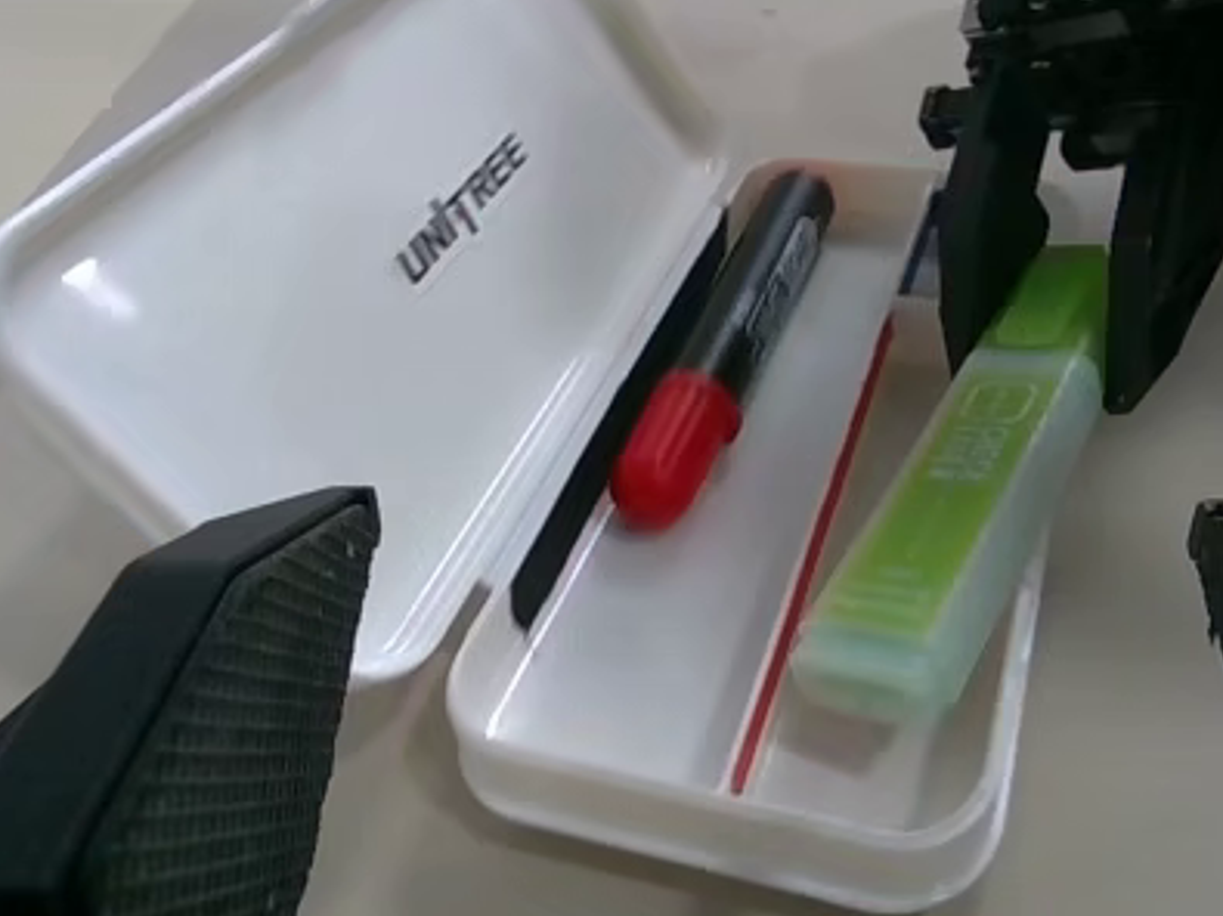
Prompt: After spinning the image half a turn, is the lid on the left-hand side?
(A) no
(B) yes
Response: A

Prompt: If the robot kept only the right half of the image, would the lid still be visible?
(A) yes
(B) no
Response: B

